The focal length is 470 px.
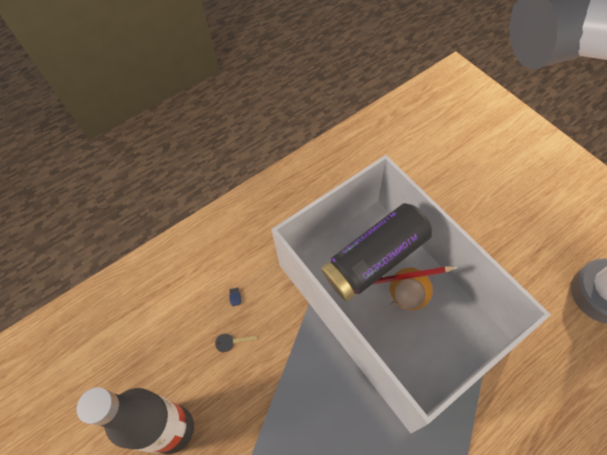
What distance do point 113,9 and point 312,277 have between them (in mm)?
1367

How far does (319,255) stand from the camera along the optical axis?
72.7 centimetres

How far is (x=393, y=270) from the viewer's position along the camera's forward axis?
2.326 ft

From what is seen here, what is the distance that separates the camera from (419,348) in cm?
65.1

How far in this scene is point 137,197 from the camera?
170.5cm

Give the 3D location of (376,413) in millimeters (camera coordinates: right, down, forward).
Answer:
(97, 248, 616)

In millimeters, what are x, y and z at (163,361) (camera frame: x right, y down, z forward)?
(-198, 189, 666)

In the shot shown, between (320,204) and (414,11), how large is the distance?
182.6 centimetres

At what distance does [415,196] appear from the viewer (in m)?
0.654

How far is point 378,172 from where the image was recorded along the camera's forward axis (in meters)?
0.687

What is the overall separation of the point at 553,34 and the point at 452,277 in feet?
1.260

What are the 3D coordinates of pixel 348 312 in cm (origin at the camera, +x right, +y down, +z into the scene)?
(6.6, 12.5, 68.1)

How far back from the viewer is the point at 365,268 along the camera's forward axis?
58.3cm

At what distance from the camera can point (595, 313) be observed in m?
0.645

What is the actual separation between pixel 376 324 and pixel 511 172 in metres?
0.364

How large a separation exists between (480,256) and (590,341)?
22.2 centimetres

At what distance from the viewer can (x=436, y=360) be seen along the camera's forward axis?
64.2cm
